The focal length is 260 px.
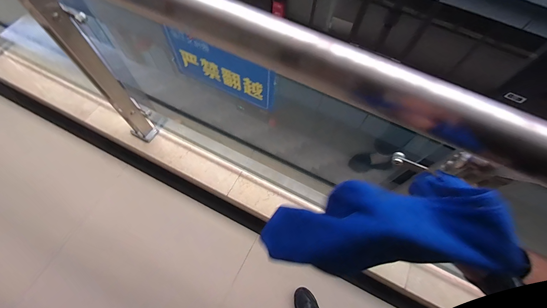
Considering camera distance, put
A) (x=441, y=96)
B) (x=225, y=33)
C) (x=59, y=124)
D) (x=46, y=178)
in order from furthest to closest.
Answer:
(x=59, y=124)
(x=46, y=178)
(x=225, y=33)
(x=441, y=96)

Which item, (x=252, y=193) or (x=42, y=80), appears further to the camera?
(x=42, y=80)

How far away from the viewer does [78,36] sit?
31.75 inches

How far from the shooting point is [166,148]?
4.391 feet

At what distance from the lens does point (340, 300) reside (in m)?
1.158

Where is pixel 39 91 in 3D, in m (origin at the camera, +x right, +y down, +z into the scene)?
(-1.273, -0.338, 1.425)

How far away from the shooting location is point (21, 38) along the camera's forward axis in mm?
1605

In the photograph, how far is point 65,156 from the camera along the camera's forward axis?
4.532 ft

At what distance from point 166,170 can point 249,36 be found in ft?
3.839

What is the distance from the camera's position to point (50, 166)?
136.0cm

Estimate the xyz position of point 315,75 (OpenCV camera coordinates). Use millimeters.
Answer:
(53, -99, 331)

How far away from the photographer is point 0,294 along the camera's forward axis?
3.863ft

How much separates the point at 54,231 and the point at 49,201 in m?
0.161

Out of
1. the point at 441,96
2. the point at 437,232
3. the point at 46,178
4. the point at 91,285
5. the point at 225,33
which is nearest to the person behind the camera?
the point at 437,232

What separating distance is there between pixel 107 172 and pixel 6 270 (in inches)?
24.13

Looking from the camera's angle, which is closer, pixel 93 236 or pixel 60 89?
pixel 93 236

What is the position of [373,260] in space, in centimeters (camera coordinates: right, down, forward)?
(9.8, 10.4, 25.6)

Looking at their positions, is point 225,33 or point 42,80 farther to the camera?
point 42,80

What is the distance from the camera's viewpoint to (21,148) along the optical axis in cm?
137.8

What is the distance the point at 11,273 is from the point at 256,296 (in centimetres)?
115.4

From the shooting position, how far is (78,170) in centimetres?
134.6

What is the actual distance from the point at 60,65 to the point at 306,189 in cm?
152.5

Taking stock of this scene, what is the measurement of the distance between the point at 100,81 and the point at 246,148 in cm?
65.8
